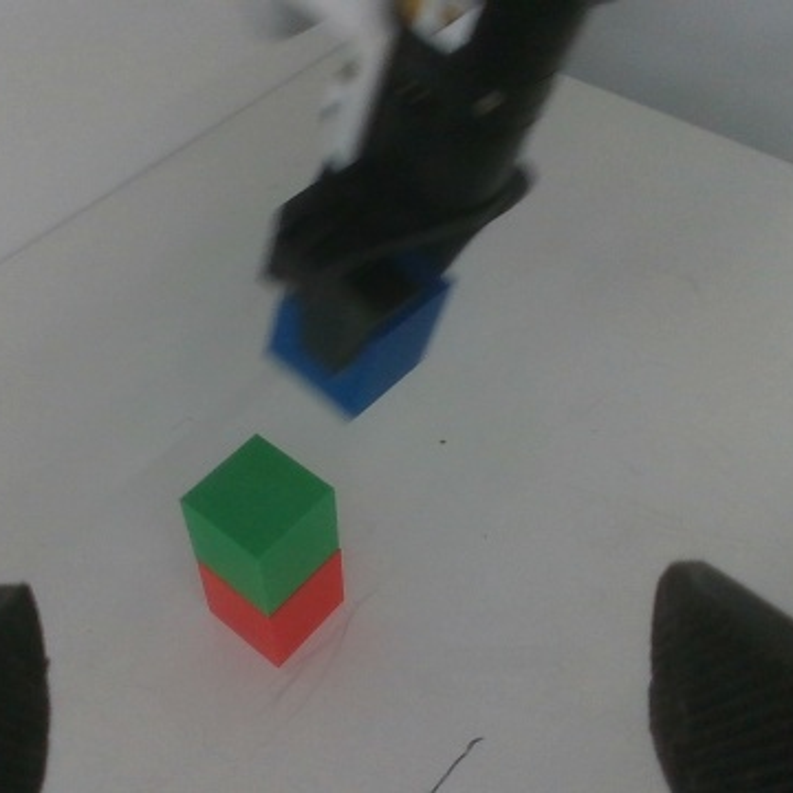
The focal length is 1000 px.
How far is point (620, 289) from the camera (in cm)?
67.7
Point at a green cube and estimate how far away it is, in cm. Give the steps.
Position in the image: (258, 509)
Opposite edges: (214, 472), (313, 572)
Size in the image = √((313 − 214)² + (572 − 472)²) = 141 px
Physical size ≈ 6.8 cm
Distance = focal length × physical size / size in the image = 1000 × 6.8 / 141 = 48.2 cm
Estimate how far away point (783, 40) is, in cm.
79.8
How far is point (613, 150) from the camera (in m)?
0.781
